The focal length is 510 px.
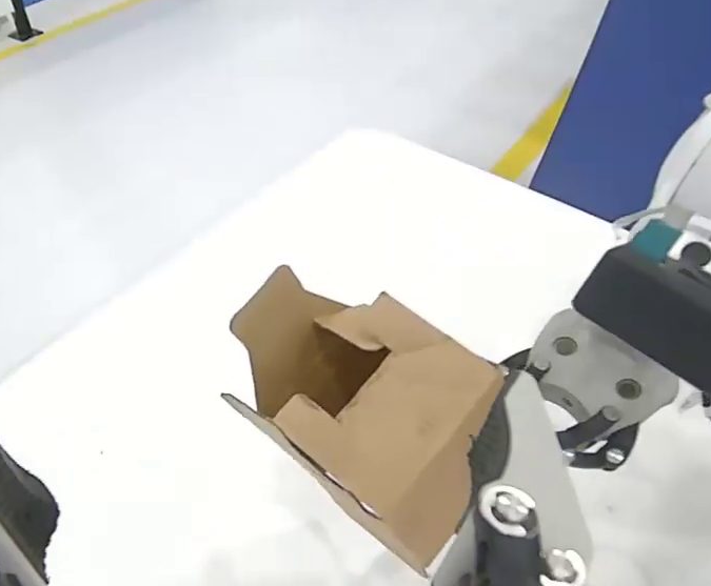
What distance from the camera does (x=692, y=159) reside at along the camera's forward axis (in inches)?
13.29

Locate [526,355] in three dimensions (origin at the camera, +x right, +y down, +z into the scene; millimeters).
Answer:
(102, 38, 327)

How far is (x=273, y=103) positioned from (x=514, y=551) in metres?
2.33

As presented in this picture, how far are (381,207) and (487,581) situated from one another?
621 mm

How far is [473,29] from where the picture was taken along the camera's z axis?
288.9 centimetres

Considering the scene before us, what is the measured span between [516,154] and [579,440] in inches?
77.45

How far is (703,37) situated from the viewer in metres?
1.24

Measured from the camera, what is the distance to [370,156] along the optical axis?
2.477 ft

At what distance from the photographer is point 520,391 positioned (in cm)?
12.0

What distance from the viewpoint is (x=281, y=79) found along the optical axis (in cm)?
235.9

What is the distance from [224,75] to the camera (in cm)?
234.9

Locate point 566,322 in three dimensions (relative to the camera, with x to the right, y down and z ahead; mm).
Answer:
(120, 18, 317)

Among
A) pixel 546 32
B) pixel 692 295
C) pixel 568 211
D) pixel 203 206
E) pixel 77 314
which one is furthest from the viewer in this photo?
pixel 546 32

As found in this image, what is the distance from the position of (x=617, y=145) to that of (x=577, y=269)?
0.99m

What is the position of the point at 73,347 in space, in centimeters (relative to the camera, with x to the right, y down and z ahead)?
(-28.5, 5.2, 47.0)

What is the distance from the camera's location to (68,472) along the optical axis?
0.38 m

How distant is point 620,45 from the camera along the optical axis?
4.404ft

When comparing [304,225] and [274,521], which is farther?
[304,225]

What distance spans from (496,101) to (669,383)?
7.509 feet

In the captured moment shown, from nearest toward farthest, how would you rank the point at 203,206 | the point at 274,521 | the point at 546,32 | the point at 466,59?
the point at 274,521, the point at 203,206, the point at 466,59, the point at 546,32

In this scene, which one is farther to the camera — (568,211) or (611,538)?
(568,211)

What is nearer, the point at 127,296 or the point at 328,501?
the point at 328,501

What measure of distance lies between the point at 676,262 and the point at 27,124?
2.39m
